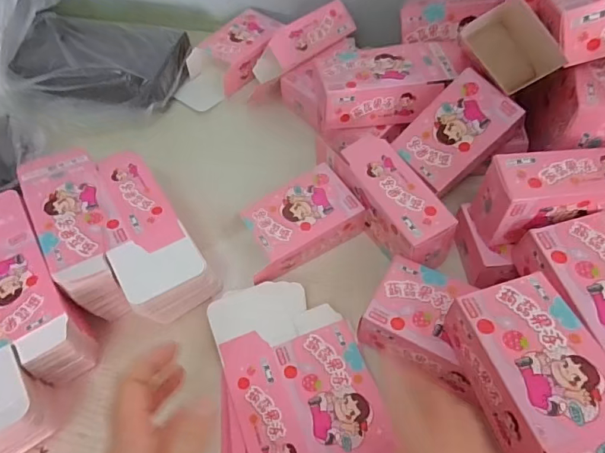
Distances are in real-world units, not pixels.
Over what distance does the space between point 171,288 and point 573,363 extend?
299 mm

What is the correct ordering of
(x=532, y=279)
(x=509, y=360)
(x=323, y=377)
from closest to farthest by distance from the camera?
(x=509, y=360) < (x=532, y=279) < (x=323, y=377)

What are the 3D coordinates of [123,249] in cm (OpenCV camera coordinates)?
(-15.7, 2.0, 40.6)

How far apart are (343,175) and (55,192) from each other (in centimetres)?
27.7

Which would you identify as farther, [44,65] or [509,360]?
[44,65]

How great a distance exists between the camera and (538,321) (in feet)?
1.040

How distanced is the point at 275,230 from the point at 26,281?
0.706 ft

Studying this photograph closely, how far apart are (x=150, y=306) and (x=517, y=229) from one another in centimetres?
31.1

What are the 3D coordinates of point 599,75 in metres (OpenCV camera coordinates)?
(0.245, -0.125, 0.383)

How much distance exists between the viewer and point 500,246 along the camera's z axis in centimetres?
40.4

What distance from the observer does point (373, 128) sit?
49.6 centimetres

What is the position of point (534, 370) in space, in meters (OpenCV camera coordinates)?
(0.149, 0.093, 0.298)

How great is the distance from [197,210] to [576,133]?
1.211 ft

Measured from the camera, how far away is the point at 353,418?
366mm

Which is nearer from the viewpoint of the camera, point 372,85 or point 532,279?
point 532,279

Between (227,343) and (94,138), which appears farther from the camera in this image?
(94,138)

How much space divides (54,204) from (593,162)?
0.465 m

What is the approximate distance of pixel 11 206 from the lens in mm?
434

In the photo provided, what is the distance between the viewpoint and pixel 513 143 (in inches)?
18.49

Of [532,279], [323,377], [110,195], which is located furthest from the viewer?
[110,195]

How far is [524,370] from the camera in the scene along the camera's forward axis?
0.298m

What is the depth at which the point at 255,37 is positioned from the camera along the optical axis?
61.3 centimetres

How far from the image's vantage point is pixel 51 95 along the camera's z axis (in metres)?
0.581
